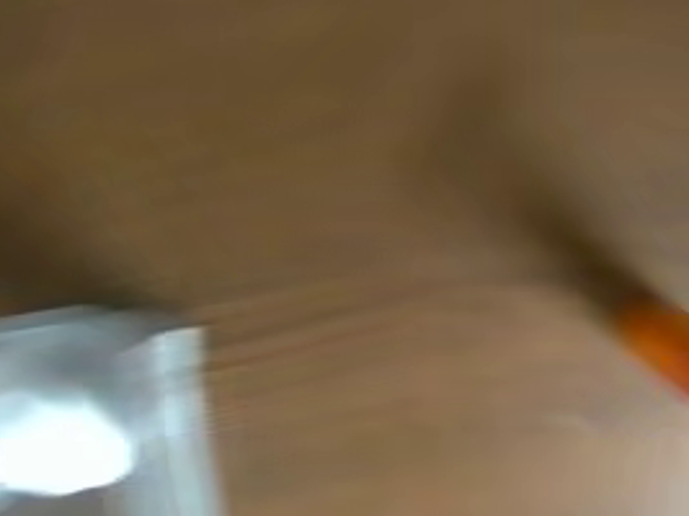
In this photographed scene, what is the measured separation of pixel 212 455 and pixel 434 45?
201mm

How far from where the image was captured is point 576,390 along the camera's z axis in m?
0.354

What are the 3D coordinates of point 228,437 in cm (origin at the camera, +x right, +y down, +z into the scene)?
(-5.0, 7.8, 37.1)

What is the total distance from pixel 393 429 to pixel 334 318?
5.5 cm

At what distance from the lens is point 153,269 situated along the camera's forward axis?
0.369 m

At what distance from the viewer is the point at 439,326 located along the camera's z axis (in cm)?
35.8

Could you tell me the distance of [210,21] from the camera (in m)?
0.359

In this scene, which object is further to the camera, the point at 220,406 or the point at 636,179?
the point at 220,406

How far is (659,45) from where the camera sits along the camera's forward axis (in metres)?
0.341

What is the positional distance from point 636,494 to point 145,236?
239 millimetres

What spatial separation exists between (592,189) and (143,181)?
19.2cm

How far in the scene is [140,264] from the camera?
1.213 feet

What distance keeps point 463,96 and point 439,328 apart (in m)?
0.099

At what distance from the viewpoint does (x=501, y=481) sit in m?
0.360

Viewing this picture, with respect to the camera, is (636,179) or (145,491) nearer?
(636,179)

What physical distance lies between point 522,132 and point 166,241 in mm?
159

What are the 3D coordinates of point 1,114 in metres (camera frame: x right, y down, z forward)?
(-0.148, -0.062, 0.372)

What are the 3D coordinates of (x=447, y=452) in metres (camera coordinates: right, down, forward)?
(0.045, 0.084, 0.362)

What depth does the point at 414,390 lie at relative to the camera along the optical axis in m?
0.361

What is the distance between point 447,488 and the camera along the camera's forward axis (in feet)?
1.192
